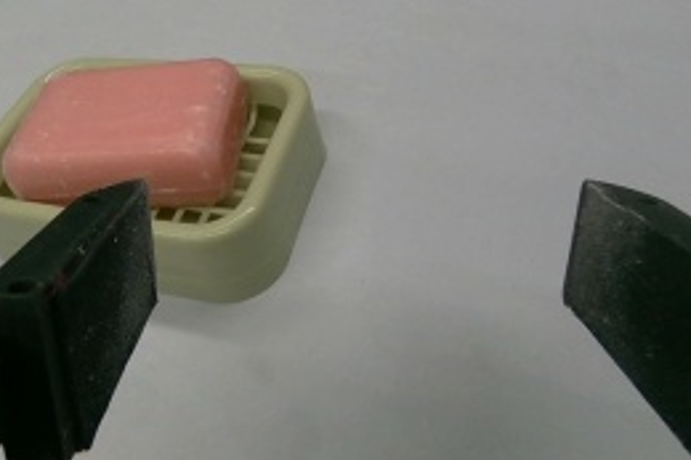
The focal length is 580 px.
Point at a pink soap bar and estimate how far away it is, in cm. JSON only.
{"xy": [142, 120], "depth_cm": 19.0}
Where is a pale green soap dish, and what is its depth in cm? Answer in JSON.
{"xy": [221, 243], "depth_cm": 17.3}
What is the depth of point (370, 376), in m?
0.170
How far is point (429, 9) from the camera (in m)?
0.287
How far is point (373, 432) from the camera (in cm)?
15.9
